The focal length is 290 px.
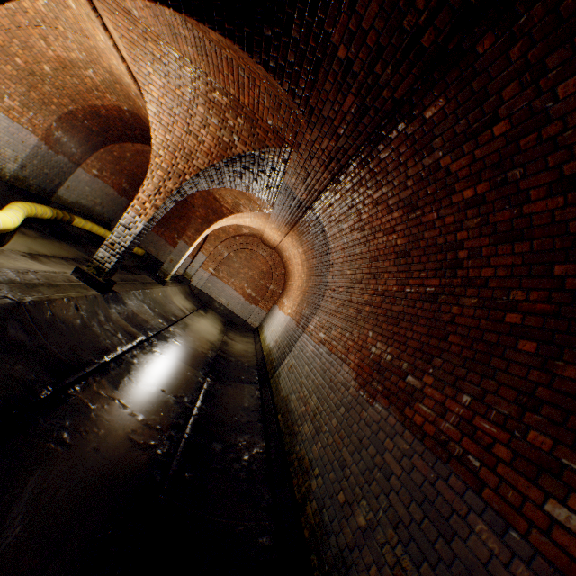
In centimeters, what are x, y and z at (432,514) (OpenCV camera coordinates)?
(103, 162, 206)

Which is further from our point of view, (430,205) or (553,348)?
(430,205)

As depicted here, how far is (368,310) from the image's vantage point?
15.7 ft

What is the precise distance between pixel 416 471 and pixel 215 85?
19.2 ft

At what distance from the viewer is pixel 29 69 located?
23.1 ft

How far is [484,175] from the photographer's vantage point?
246 centimetres

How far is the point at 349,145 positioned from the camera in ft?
12.3

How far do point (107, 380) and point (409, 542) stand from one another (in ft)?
14.6

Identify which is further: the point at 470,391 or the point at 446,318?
the point at 446,318

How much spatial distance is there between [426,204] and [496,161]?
3.19 ft

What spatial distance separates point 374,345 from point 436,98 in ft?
9.61

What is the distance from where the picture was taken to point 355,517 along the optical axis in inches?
103

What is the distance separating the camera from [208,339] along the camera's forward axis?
1030cm

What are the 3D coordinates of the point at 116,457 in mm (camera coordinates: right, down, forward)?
(-1982, 1962, 3330)

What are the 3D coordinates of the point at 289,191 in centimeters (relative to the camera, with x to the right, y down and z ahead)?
(3, -220, 656)

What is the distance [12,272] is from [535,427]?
21.7 ft

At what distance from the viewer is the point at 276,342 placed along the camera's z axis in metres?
9.86

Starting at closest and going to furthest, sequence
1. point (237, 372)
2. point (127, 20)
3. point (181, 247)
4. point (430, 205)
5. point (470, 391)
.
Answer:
1. point (470, 391)
2. point (430, 205)
3. point (127, 20)
4. point (237, 372)
5. point (181, 247)

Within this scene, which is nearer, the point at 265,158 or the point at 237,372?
the point at 265,158

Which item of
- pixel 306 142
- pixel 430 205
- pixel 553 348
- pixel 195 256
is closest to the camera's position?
pixel 553 348

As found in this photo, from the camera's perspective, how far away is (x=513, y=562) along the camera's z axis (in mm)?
1553

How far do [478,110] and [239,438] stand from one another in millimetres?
5307

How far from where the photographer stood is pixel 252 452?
4586 millimetres
